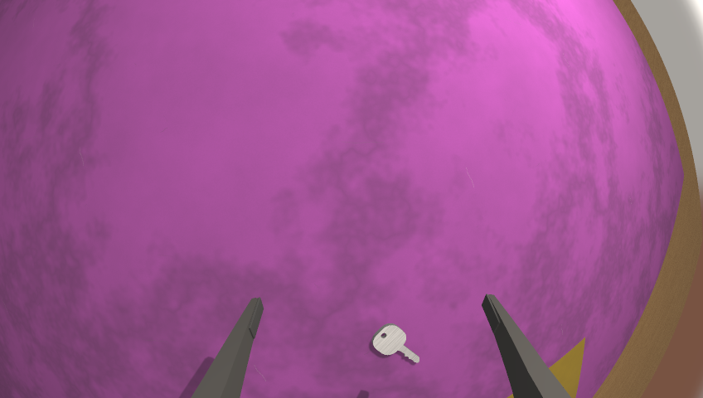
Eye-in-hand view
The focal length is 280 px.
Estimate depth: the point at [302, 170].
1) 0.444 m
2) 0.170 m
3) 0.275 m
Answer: 2
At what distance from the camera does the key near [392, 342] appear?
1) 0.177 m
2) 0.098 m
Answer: 1
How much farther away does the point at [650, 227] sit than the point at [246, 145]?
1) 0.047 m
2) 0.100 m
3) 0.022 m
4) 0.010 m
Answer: 2
